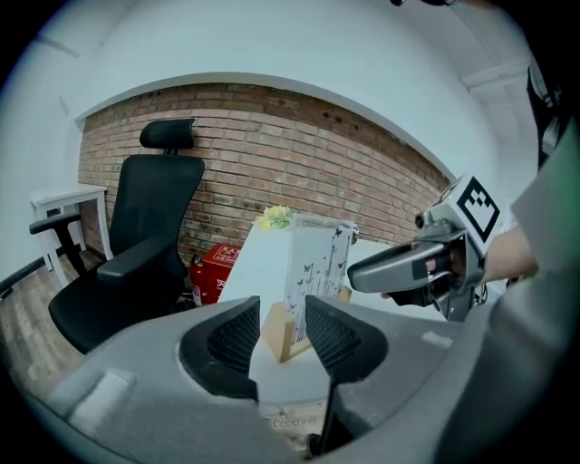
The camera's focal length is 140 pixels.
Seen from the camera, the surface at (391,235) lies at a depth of 0.86 metres.
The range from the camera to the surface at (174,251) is 0.47 metres.
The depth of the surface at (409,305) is 0.22 metres.
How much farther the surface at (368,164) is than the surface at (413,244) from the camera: 0.57 metres.
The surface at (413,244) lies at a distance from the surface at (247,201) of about 0.70 metres.
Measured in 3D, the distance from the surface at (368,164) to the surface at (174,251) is 1.09 metres.
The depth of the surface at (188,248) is 0.74 metres.
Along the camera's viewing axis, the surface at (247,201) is 0.70 metres out.
